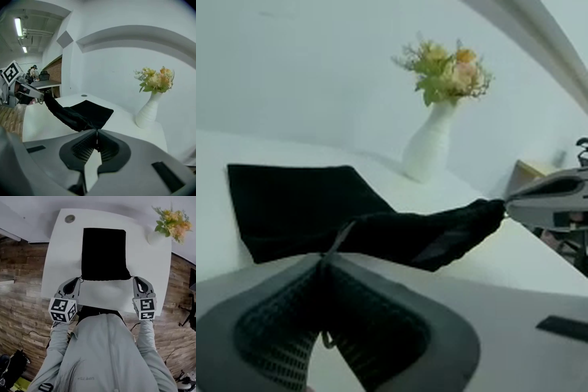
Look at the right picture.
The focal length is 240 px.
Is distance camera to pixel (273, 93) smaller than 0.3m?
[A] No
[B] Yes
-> A
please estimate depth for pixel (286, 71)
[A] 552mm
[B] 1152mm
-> A
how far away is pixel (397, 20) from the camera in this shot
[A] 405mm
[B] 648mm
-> B
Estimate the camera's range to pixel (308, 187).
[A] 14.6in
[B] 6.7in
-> A
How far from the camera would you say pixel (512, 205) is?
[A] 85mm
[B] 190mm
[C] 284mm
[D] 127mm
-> C
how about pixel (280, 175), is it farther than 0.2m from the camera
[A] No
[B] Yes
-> B
